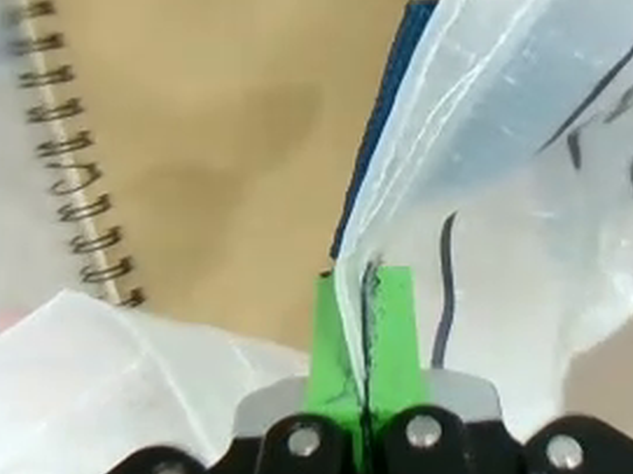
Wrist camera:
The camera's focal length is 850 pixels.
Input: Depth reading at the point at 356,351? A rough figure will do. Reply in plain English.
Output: Approximately 13 centimeters.
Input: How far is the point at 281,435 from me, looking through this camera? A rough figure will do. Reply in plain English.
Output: Depth: 11 centimeters.
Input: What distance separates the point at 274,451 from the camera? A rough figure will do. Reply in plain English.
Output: 11 centimeters or so.
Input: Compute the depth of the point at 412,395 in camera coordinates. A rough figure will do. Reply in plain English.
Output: It's roughly 12 centimeters from the lens.
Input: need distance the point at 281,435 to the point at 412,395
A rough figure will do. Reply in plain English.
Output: They're about 2 centimeters apart.
